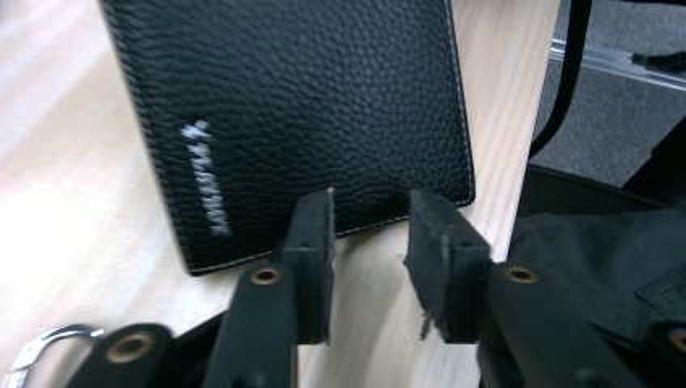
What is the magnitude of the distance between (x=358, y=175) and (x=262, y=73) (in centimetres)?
4.4

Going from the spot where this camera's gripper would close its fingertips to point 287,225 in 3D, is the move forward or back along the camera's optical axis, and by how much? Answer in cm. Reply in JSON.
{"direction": "back", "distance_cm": 1.7}

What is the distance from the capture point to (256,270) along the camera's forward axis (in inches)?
2.77

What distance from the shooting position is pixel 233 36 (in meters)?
0.10

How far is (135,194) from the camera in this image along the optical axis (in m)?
0.13

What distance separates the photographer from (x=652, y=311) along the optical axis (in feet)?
0.59

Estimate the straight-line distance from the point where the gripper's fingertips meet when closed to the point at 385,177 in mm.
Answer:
16

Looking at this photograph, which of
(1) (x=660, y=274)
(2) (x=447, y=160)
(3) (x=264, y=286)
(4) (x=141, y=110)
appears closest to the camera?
(3) (x=264, y=286)

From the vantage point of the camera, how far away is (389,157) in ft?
0.40

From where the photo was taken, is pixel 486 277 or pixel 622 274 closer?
pixel 486 277

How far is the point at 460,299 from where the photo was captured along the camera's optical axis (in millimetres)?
74

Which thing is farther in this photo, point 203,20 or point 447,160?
point 447,160

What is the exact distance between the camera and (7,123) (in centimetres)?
14.4

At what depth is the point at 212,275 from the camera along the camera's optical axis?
117mm

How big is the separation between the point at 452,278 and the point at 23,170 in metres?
0.16

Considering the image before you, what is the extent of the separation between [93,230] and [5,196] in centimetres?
3.9

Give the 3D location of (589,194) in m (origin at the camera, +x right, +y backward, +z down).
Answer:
(0.188, -0.265, 0.000)

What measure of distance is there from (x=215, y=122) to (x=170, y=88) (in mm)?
15

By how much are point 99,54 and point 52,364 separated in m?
0.13

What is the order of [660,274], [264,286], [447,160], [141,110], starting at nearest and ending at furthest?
[264,286] < [141,110] < [447,160] < [660,274]

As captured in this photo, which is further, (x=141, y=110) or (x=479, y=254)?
(x=141, y=110)

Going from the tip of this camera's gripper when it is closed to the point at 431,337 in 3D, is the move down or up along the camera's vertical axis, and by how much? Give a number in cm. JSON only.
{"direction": "down", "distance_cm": 3.7}

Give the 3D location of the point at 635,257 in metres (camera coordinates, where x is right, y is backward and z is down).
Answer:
(0.163, -0.194, 0.036)

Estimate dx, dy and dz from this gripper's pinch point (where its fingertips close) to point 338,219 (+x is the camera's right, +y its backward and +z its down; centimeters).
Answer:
(-1.1, -0.5, 0.1)

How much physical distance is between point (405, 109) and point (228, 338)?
0.304 feet

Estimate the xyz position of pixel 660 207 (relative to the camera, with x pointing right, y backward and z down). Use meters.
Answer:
(0.225, -0.247, 0.010)

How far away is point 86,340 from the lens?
0.11 m
